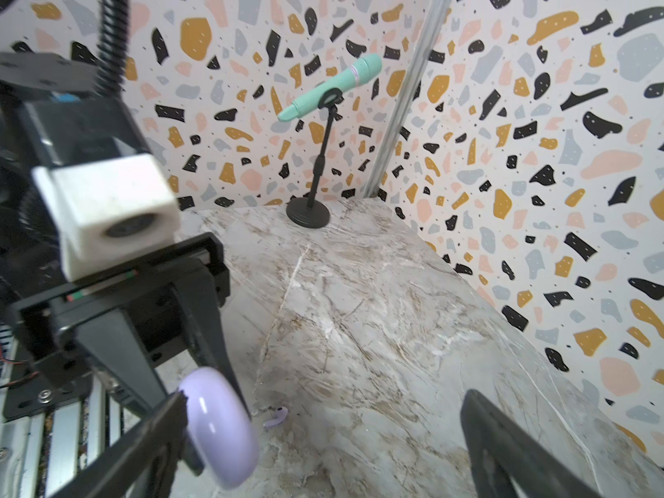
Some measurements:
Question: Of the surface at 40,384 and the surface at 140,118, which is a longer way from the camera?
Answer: The surface at 140,118

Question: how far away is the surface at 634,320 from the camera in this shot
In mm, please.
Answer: 495 millimetres

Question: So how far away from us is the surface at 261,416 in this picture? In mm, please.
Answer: 355 millimetres

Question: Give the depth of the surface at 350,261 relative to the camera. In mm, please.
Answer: 637 millimetres

